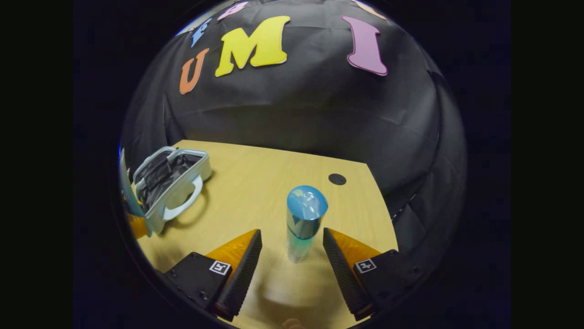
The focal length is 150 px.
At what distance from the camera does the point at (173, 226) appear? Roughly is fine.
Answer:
262 millimetres.
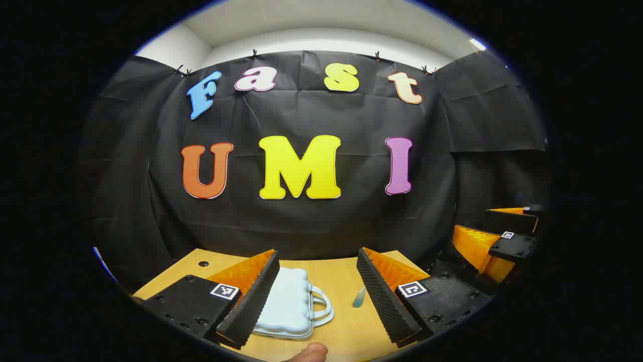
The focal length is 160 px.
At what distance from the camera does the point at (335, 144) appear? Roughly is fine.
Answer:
647 millimetres.
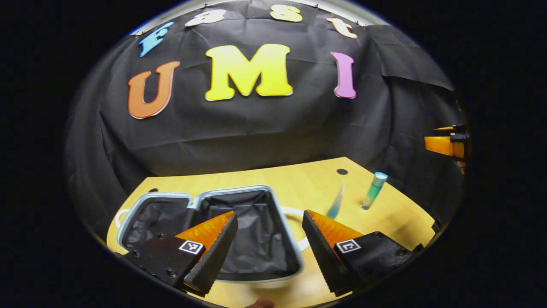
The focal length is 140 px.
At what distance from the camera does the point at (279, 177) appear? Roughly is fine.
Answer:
534 millimetres.
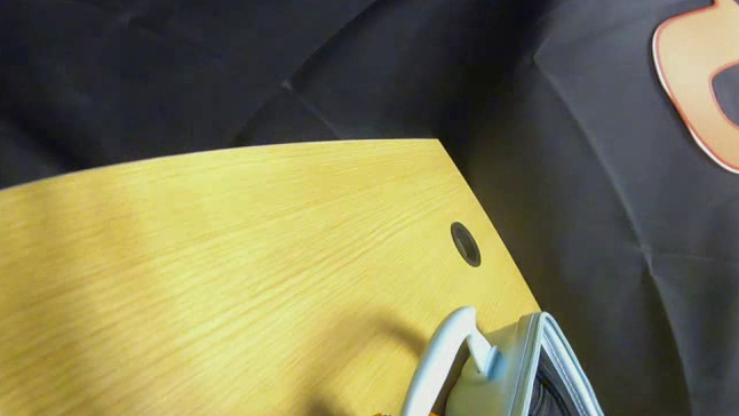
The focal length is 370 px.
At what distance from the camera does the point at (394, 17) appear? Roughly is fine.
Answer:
454 millimetres.
